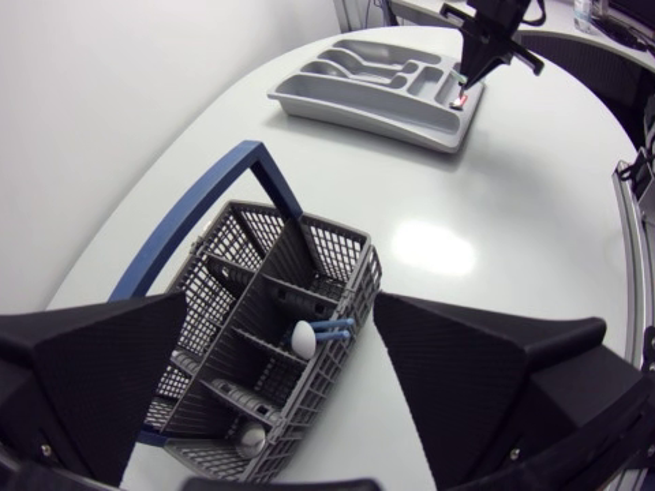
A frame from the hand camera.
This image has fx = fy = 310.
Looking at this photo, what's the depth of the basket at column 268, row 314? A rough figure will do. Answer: The z-distance from the camera to the basket at column 268, row 314 is 27cm.
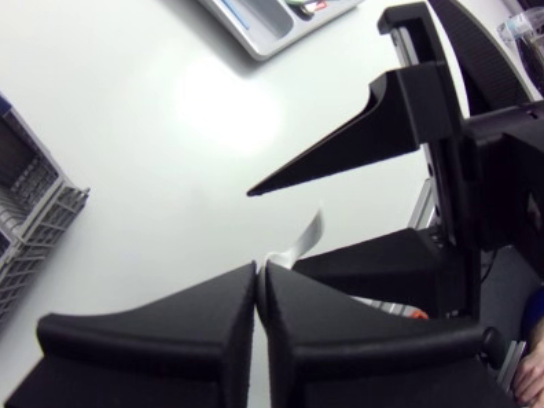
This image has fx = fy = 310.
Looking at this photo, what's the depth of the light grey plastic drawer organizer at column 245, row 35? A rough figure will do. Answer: The z-distance from the camera to the light grey plastic drawer organizer at column 245, row 35 is 31cm.
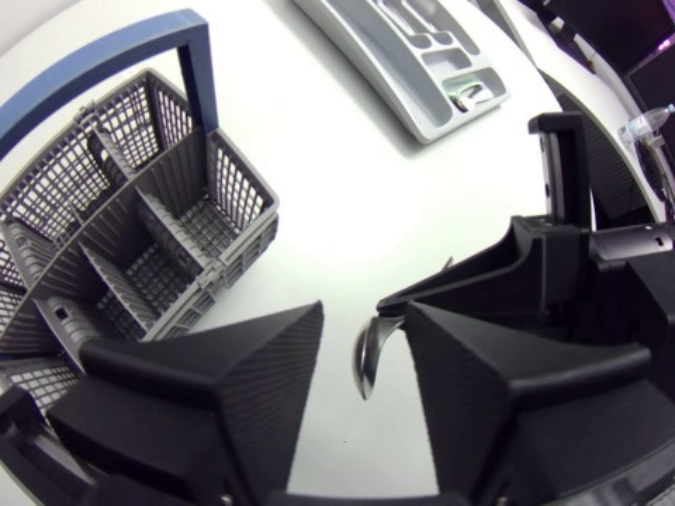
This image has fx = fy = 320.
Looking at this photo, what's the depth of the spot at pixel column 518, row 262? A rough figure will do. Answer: The z-distance from the camera to the spot at pixel column 518, row 262 is 11cm.
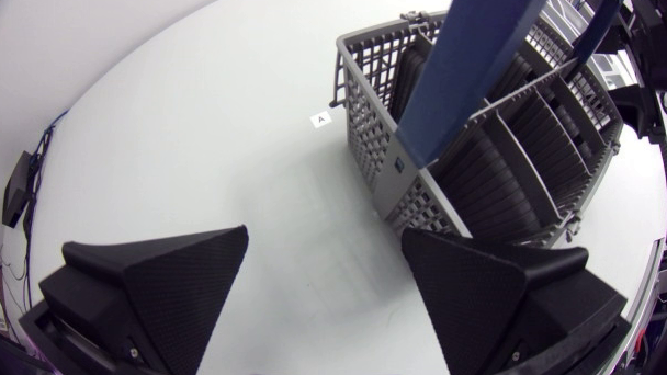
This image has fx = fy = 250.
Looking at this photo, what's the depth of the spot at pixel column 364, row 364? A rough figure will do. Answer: The z-distance from the camera to the spot at pixel column 364, row 364 is 17cm.
